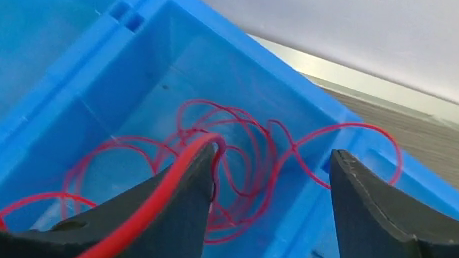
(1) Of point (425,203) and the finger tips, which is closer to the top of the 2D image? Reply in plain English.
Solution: The finger tips are nearer the top of the 2D image than point (425,203).
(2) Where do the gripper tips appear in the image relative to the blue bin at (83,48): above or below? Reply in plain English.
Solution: In the image, the gripper tips are below the blue bin at (83,48).
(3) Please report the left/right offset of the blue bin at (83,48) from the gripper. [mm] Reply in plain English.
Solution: The TCP must translate sideways to align with the blue bin at (83,48), by 104 millimeters to the left.
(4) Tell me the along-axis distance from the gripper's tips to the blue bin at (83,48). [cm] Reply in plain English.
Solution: Measured along the approach axis, the fingertips are short of the blue bin at (83,48) by 7.9 centimeters.
